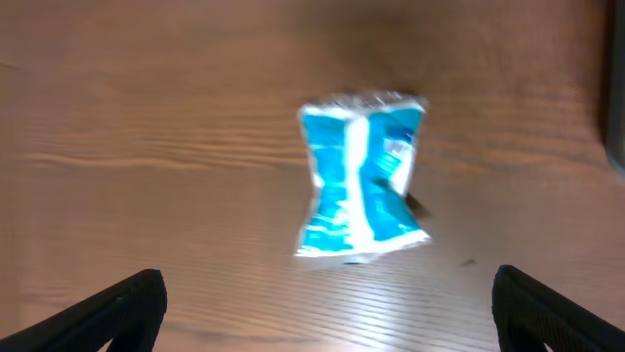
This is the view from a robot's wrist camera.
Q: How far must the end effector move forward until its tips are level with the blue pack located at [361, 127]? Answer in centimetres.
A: 20.5 centimetres.
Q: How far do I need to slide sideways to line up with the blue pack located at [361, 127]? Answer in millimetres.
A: 43 millimetres right.
